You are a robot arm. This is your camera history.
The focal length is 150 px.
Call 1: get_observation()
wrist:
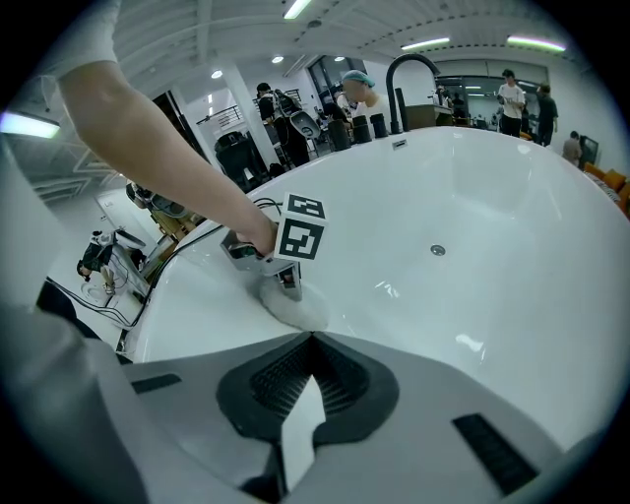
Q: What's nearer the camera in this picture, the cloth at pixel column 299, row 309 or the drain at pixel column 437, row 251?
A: cloth
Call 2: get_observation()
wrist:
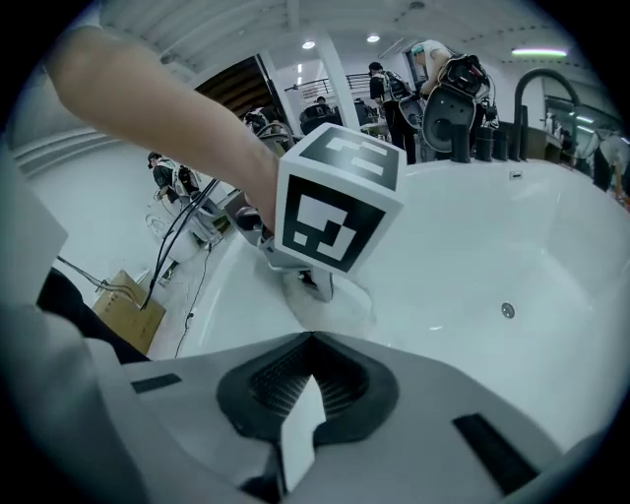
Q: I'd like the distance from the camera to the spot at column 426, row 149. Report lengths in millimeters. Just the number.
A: 1855
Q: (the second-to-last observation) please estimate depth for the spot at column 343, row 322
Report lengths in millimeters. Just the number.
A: 441
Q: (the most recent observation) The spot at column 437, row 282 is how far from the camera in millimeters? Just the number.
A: 319
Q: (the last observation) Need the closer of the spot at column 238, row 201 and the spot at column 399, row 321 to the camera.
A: spot at column 238, row 201
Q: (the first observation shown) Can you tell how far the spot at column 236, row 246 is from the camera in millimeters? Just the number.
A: 221
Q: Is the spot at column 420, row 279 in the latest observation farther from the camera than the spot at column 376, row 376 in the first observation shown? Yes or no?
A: yes
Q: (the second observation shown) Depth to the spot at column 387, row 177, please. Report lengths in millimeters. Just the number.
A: 80
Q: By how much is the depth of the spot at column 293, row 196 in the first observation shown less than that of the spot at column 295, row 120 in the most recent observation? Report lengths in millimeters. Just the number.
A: 1868
